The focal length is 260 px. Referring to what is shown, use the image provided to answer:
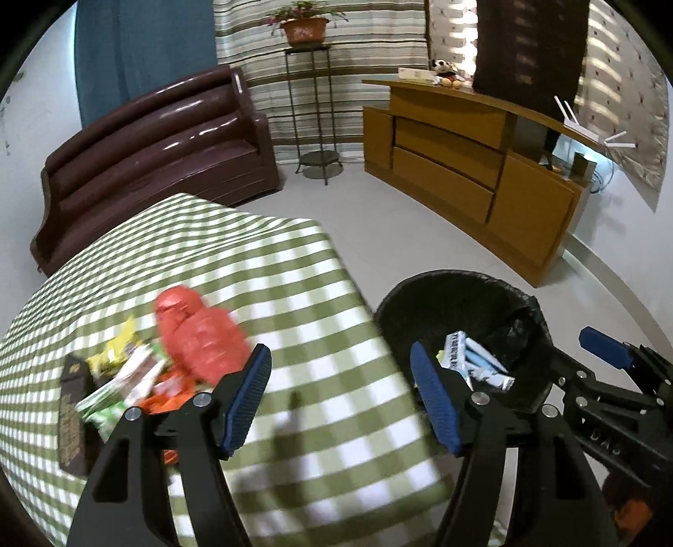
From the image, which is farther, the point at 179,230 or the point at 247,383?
the point at 179,230

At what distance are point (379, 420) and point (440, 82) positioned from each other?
60.00 inches

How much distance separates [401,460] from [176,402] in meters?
0.13

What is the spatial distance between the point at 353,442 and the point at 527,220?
41.48 inches

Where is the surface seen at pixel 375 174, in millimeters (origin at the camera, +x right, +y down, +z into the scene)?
(243, -726, 1619)

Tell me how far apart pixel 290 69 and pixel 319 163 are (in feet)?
2.57

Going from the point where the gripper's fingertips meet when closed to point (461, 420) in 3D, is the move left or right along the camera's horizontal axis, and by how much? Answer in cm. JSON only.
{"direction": "right", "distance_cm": 3.8}

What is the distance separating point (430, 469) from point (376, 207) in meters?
1.39

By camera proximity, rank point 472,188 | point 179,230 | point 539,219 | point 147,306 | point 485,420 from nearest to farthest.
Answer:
point 485,420 < point 147,306 < point 179,230 < point 539,219 < point 472,188

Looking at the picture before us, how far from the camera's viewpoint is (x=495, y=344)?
314 mm

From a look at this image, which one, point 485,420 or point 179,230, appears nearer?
point 485,420

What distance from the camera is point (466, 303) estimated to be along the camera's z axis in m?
0.34

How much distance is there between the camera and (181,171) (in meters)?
1.25

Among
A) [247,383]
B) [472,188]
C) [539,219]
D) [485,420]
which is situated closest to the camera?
[485,420]

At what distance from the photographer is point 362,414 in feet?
0.43

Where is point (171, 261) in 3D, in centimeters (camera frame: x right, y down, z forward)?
(-20.1, -2.5, 26.0)

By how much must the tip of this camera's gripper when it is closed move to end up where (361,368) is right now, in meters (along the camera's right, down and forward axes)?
(0.014, 0.018, 0.021)

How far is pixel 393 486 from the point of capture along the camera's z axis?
0.10 metres

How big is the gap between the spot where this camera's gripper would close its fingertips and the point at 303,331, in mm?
49

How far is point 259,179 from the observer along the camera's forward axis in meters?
1.48

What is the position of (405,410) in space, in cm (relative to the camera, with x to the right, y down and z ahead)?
(3.8, 7.3, 13.1)

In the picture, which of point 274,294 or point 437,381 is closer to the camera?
point 437,381

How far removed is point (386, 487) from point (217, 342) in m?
0.12

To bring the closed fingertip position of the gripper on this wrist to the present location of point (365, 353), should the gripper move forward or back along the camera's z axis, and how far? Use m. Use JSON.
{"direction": "forward", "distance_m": 0.028}

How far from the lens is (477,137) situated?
2.636 feet

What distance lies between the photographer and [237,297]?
0.635 feet

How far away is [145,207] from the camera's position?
111.3 cm
